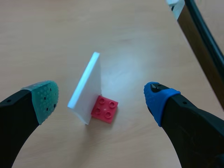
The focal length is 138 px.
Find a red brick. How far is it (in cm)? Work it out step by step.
Location: (105, 109)
Opposite edges: (100, 120), (108, 98)
Size in the image = sqrt((108 - 100)**2 + (120 - 98)**2) = 23 px
Physical size ~ 3.4 cm
Depth = focal length * physical size / size in the image = 138 * 3.4 / 23 = 20.4 cm
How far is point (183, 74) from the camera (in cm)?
24.8
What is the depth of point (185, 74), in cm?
24.8
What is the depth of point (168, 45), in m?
0.275
